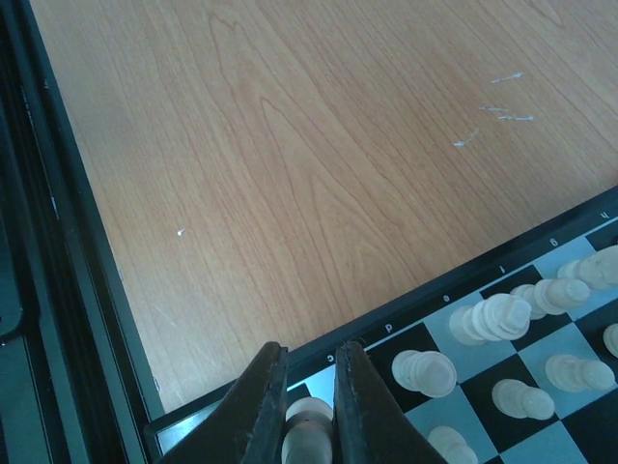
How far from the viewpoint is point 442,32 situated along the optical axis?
10.18 inches

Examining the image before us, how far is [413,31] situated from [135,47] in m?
0.20

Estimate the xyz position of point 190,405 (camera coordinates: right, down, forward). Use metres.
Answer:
(-0.056, 0.082, 0.176)

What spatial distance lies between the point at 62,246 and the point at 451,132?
251 millimetres

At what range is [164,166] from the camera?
23.6cm

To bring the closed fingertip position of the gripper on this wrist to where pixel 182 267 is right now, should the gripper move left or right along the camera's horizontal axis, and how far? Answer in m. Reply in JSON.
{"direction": "left", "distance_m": 0.073}

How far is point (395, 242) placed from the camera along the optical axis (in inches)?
8.39

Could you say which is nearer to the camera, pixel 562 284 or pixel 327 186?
pixel 562 284

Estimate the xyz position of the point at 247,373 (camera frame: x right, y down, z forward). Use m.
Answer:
(-0.012, 0.027, 0.071)

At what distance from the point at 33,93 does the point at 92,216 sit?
4.40 inches

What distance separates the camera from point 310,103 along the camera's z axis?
24.5 centimetres

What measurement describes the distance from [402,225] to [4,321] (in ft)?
0.74

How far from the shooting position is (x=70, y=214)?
239 millimetres

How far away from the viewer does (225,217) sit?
223mm

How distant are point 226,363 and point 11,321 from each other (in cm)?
12.1

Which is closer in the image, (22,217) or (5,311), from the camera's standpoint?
(5,311)

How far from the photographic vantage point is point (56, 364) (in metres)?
0.20

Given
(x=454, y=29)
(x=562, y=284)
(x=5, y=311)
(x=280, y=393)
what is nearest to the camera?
(x=280, y=393)

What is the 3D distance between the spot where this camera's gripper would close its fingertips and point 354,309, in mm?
110

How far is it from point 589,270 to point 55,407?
26.9 cm

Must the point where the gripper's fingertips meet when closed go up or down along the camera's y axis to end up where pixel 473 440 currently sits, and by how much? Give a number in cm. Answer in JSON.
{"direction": "down", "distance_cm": 5.8}

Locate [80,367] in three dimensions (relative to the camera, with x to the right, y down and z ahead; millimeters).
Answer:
(-128, 76, 209)

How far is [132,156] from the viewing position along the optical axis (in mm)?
240

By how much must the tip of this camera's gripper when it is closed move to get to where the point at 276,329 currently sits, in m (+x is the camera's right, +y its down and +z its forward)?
(-0.018, 0.018, 0.106)

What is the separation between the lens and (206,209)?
0.23 meters

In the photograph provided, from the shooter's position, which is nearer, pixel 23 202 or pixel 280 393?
pixel 280 393

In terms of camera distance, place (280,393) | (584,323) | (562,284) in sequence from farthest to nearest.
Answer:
(584,323) > (562,284) > (280,393)
